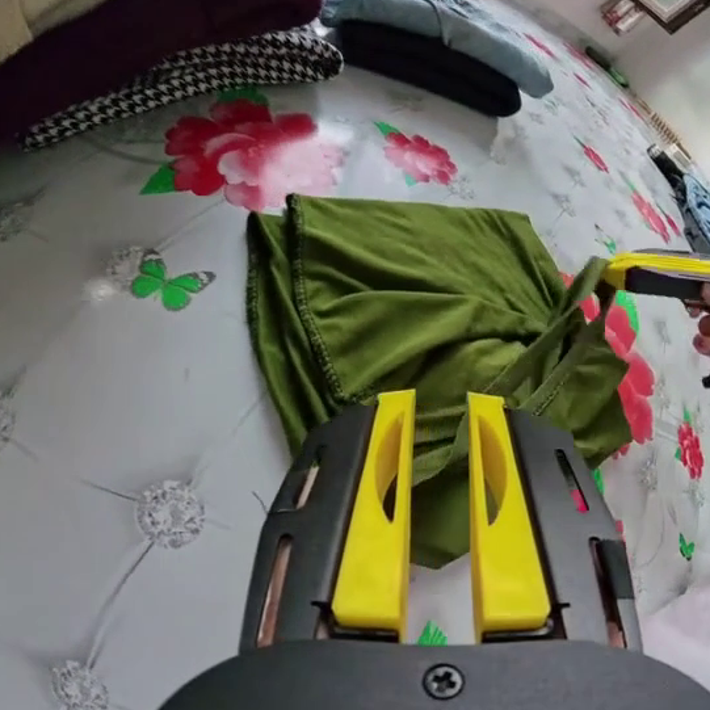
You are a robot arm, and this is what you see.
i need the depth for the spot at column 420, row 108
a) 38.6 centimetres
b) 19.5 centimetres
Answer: a)
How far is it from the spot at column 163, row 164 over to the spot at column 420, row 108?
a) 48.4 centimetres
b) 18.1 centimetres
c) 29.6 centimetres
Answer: c)
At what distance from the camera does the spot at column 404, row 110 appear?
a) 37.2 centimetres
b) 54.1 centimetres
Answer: a)
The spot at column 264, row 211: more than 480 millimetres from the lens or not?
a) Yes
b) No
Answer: b)
